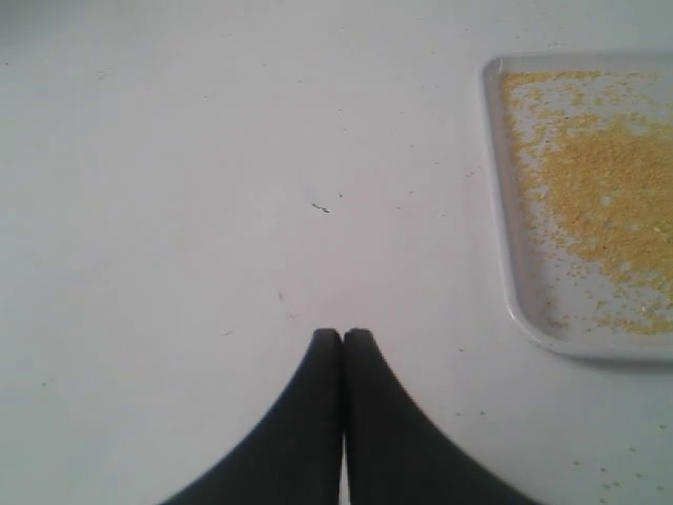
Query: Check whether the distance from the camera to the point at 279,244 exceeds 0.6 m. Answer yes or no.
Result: no
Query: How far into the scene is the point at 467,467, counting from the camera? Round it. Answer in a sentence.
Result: Measured from the camera, the point at 467,467 is 0.07 m away.
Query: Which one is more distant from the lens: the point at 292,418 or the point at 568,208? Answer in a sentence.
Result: In terms of distance to the camera, between the point at 292,418 and the point at 568,208 the larger belongs to the point at 568,208.
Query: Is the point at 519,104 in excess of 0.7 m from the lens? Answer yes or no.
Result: no
